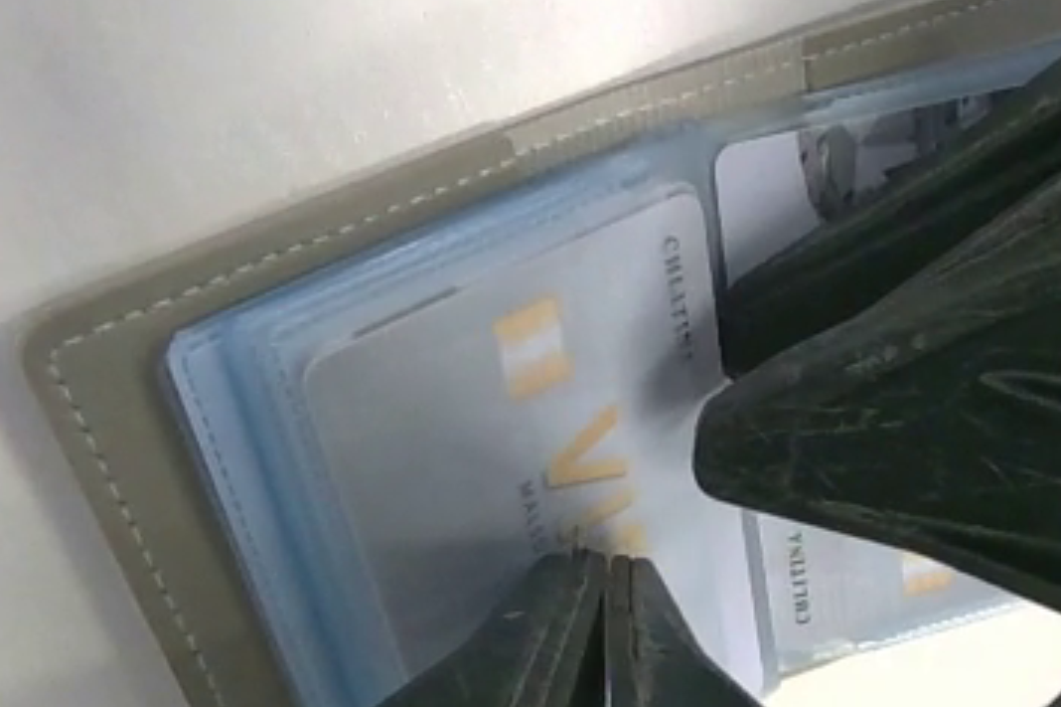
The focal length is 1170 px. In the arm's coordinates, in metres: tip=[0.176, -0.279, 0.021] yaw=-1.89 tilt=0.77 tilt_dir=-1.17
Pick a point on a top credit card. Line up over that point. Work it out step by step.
Top credit card: pixel (460, 416)
Where the gripper would land: (537, 520)
Gap right in the image ≈ -0.014 m
Gap up in the image ≈ 0.022 m
Image right, in the arm's axes = (cos(yaw), sin(yaw)) = (cos(-1.89), sin(-1.89)) = (-0.314, -0.949)
Image up, in the arm's axes = (-sin(yaw), cos(yaw)) = (0.949, -0.314)
Move = gap right × image right + gap up × image up = -0.014 × (-0.314, -0.949) + 0.022 × (0.949, -0.314) = (0.025, 0.006) m
Goal = tip + move = (0.176, -0.279) + (0.025, 0.006) = (0.201, -0.273) m
Distance to move = √(0.025² + 0.006²) = 0.026 m
Lined up to begin with (within 0.02 m)? 0.026 ≥ 0.02, so no
